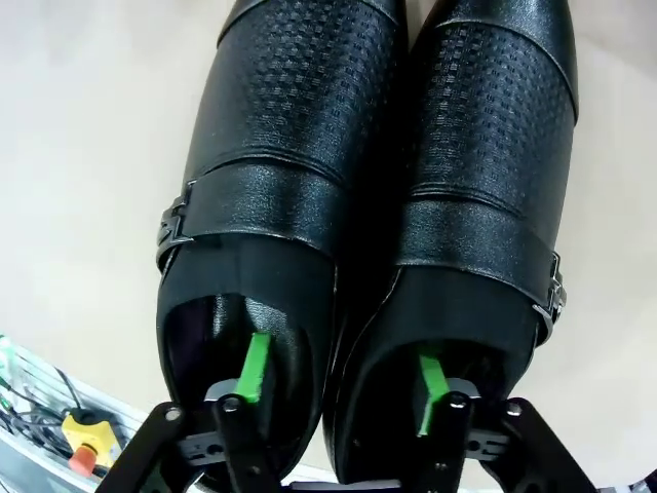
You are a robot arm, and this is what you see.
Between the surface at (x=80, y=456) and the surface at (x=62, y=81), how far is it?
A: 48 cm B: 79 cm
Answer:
A
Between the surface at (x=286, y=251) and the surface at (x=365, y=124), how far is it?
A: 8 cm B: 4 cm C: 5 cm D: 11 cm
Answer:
C
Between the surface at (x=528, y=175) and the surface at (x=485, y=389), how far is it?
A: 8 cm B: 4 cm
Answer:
A
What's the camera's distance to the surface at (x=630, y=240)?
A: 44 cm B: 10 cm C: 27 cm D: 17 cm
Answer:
D
